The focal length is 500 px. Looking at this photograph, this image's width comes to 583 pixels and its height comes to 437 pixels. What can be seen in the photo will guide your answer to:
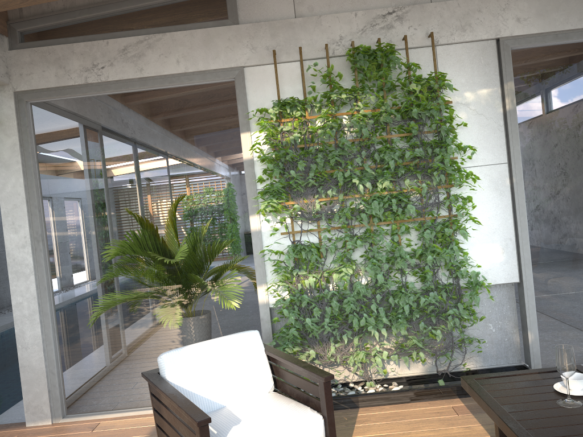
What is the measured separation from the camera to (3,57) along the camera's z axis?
3.92 m

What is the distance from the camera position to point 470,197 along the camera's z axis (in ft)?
12.5

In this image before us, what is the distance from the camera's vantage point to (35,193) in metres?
4.00

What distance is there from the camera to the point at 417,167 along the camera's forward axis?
383 cm

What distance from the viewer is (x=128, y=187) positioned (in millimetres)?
4023

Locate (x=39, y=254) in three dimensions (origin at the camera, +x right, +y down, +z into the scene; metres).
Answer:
(-2.00, 0.29, 4.00)

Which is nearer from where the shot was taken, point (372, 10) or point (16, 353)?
point (372, 10)

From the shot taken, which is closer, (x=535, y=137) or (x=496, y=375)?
(x=496, y=375)

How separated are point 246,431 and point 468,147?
8.47 ft

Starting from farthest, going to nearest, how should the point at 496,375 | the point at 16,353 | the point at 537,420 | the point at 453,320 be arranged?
the point at 16,353
the point at 453,320
the point at 496,375
the point at 537,420

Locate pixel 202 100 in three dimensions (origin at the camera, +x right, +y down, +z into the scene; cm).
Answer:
(-71, -94, 400)

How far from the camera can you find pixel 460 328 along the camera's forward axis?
389 centimetres

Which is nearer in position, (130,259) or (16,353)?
(130,259)

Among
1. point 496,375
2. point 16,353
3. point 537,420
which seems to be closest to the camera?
point 537,420

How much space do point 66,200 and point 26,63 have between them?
111 cm

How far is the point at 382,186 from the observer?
3785 mm

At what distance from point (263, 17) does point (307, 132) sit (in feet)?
3.26

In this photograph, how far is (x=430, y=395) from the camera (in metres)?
3.68

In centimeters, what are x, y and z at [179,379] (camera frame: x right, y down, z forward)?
(-63, 91, 285)

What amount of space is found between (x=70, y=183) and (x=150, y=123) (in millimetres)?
800

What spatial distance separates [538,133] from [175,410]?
10.9 feet

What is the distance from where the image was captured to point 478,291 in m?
4.04

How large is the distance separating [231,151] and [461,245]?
1958 millimetres
